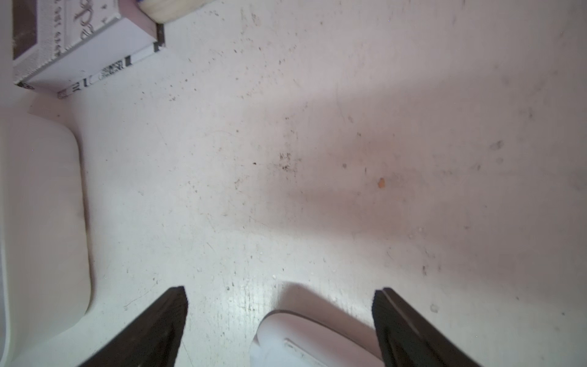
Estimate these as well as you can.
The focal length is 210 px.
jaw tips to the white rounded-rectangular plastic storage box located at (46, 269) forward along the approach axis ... 0.077 meters
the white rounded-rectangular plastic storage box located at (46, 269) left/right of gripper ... left
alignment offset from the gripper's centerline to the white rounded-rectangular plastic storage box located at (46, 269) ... 0.229 meters left; 0.070 meters down
